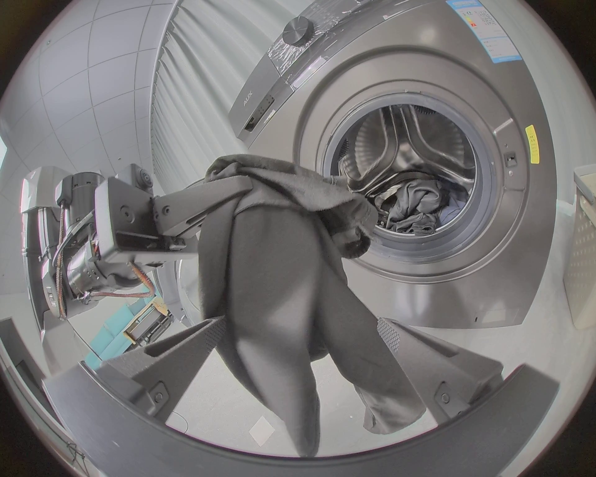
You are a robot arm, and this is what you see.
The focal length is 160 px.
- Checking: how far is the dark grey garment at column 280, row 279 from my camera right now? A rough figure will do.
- I'd say 4 in.
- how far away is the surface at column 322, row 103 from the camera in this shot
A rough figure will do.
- It's about 9 in away.
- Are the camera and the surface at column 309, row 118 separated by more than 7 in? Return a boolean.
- true
